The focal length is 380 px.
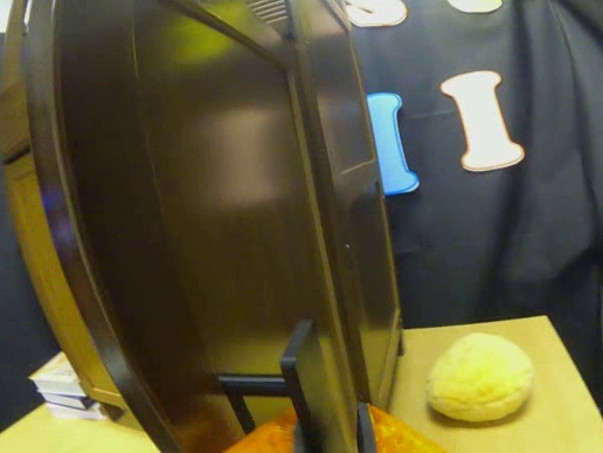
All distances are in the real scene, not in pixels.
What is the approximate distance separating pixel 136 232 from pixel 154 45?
0.252 ft

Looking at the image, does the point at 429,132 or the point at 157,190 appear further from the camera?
the point at 429,132

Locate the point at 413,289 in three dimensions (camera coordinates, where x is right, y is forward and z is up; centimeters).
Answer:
(30.6, 98.0, -19.5)

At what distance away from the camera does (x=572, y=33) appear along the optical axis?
0.675m

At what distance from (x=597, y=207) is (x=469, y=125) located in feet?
1.351

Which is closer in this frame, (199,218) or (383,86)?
(199,218)

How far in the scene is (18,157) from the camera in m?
0.479

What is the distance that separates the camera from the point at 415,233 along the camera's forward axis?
0.959 metres

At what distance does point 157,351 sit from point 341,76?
420 millimetres

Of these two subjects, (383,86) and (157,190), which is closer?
(157,190)

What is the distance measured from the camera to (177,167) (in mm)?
126

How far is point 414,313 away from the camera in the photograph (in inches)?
38.90

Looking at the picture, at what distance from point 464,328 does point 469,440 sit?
1.268 feet

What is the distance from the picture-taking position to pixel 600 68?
0.622 meters

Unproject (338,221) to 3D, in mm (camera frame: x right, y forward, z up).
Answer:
(33, 334, 5)

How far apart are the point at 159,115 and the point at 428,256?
0.932 meters

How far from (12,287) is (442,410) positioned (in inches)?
53.83

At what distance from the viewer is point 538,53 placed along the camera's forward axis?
0.775m

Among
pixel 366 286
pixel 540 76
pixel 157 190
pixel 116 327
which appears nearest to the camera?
pixel 116 327

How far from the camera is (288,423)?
0.116 meters

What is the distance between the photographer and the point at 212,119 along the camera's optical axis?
0.503 feet

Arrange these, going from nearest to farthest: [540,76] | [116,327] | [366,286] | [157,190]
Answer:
[116,327]
[157,190]
[366,286]
[540,76]

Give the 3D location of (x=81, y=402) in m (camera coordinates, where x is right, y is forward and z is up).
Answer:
(-0.473, 0.603, -0.400)
